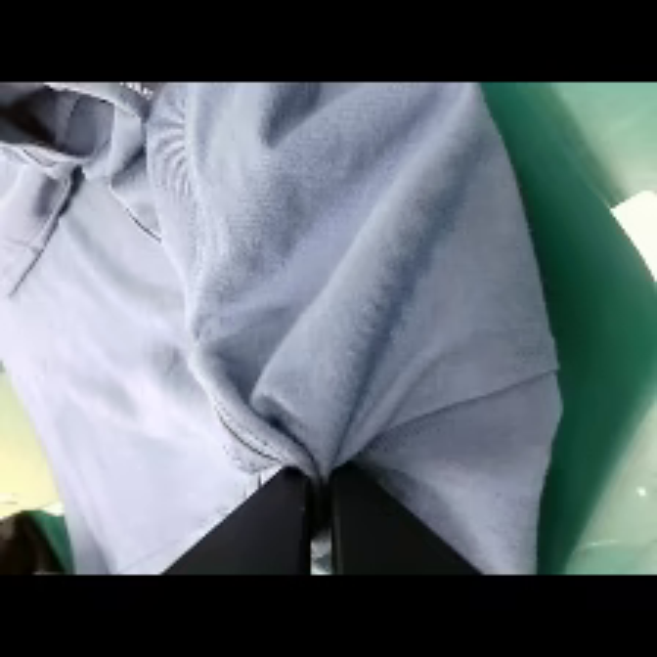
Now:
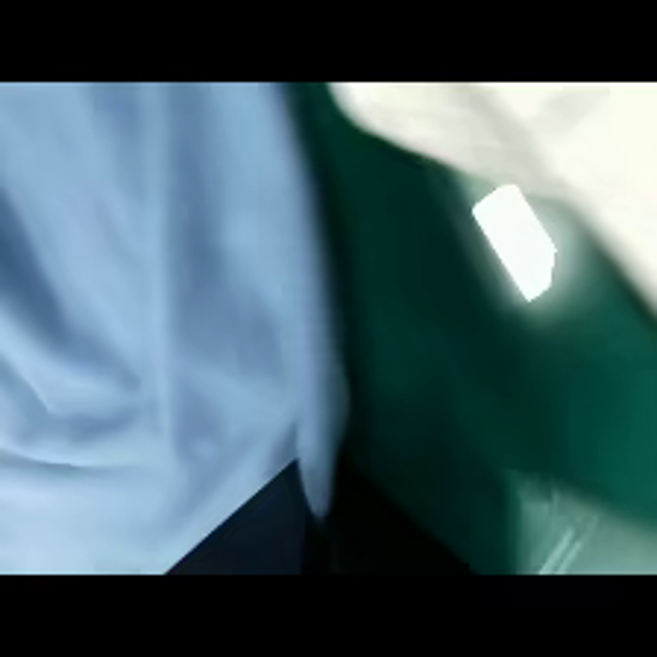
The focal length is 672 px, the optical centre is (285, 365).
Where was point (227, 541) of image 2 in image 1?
on the gripper
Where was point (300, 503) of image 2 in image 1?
on the gripper
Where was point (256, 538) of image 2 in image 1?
on the gripper
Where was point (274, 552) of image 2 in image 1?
on the gripper
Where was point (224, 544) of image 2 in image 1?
on the gripper
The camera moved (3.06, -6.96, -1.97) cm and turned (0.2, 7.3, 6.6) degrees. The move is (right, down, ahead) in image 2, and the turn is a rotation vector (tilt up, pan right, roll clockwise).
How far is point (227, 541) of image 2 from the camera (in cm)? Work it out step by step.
Same point in image 1: it moves with the camera, so can't triangulate
Depth by eye: about 11.6 cm
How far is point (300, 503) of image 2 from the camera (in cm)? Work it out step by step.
Same point in image 1: it moves with the camera, so can't triangulate
Depth by eye: about 13.3 cm
